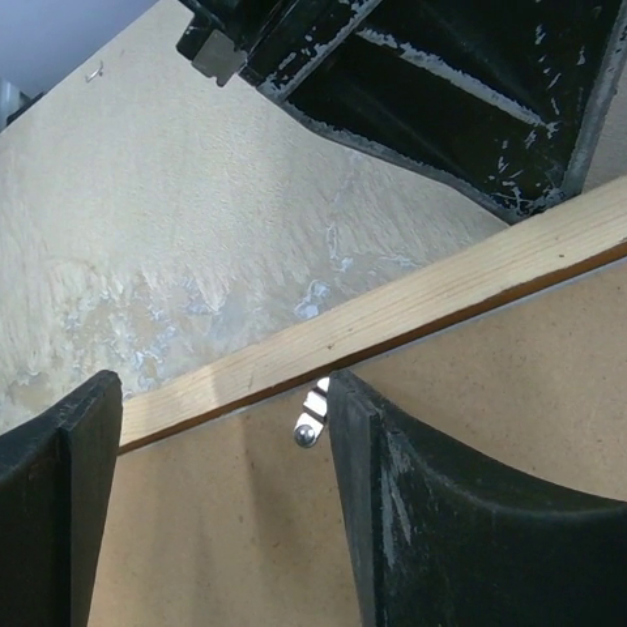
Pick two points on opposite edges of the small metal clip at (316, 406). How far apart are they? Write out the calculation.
Real size: about 2.0 cm
Edges: (303, 445), (327, 378)
Size in pixels = sqrt((327 - 303)^2 + (445 - 378)^2) = 71 px
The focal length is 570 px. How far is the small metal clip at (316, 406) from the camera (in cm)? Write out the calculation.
Depth = focal length * real size / size in pixels = 570 * 2.0 / 71 = 16.1 cm
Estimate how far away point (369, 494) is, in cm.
10.6
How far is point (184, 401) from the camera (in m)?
0.187
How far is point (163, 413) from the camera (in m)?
0.191
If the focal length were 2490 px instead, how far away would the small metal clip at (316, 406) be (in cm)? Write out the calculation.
Depth = focal length * real size / size in pixels = 2490 * 2.0 / 71 = 70.1 cm
